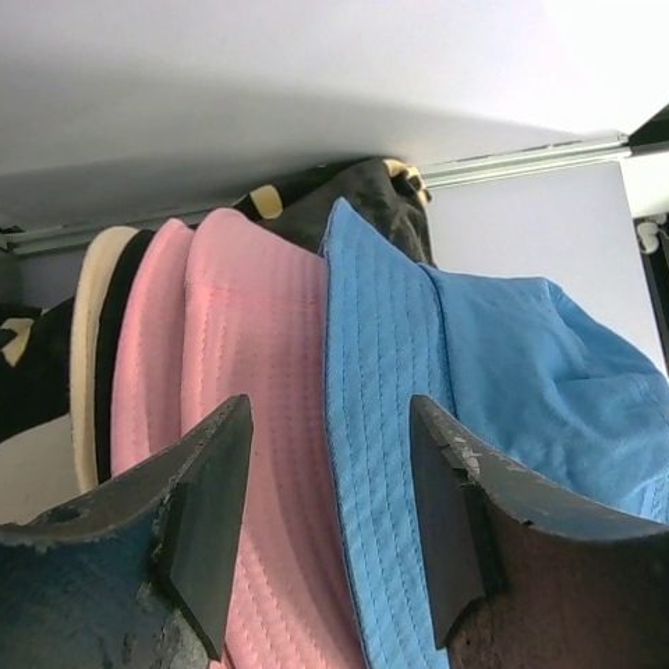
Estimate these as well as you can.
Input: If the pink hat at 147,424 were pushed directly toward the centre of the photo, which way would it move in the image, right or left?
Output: right
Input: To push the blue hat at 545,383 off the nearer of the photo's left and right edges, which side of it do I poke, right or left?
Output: left
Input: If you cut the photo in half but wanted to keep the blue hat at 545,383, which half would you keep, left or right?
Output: right
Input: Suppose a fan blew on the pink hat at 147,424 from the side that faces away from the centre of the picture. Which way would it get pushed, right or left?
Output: right
